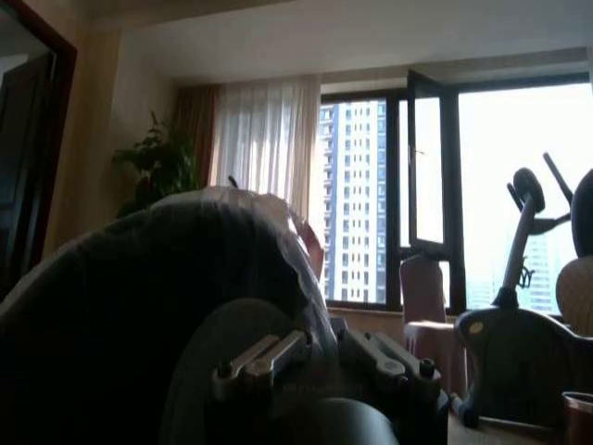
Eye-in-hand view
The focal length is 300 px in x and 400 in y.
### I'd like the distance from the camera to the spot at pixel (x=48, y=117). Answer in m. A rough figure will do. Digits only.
2.6

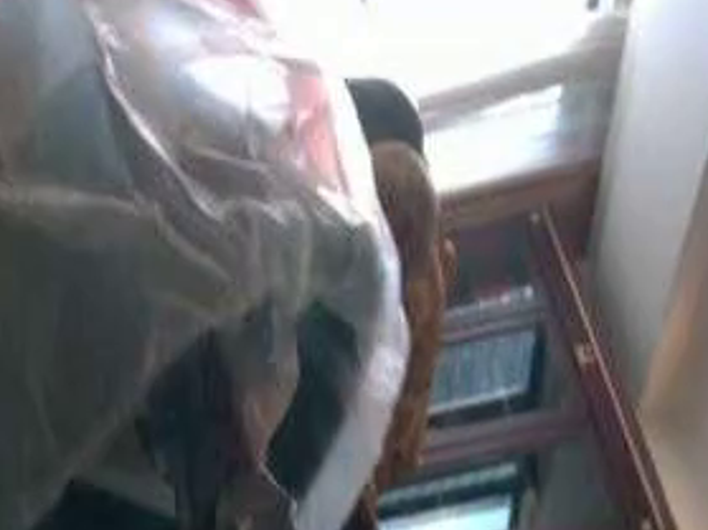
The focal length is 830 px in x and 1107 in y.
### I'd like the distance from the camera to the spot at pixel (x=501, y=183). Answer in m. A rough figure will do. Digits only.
4.5

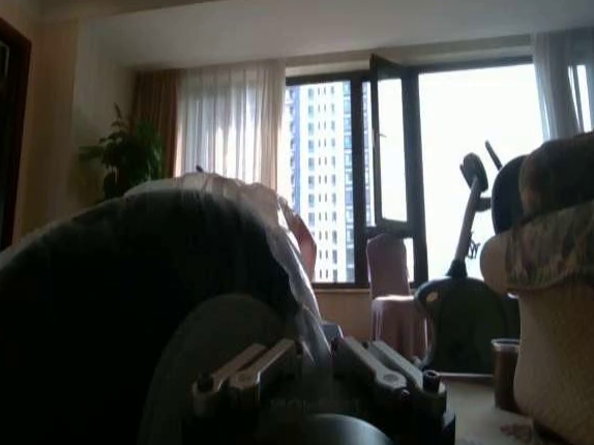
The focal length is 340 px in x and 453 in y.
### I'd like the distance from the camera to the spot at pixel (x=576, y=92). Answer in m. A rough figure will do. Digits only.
3.3

